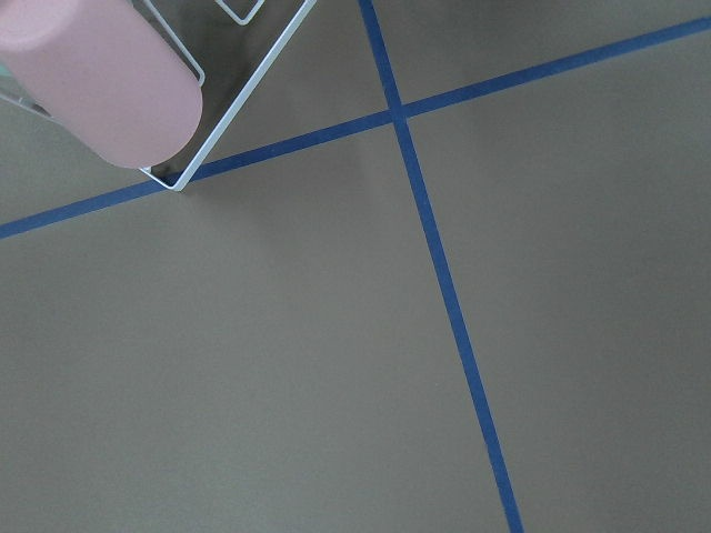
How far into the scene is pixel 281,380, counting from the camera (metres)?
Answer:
0.380
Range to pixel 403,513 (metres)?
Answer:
0.379
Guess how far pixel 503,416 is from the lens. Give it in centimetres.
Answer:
37.7
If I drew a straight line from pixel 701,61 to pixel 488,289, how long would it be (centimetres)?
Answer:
22.5
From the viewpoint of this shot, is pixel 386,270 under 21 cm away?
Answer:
No
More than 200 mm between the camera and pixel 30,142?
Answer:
Yes
